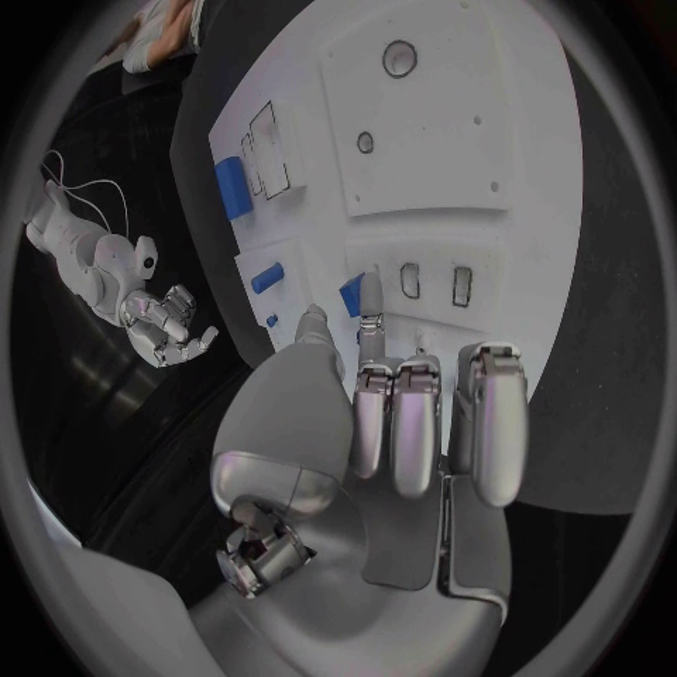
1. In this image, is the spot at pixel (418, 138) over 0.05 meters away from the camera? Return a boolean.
true
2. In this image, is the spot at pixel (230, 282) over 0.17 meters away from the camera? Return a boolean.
true
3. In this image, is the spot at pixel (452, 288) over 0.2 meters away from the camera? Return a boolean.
false
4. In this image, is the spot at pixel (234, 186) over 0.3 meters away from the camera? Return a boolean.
false
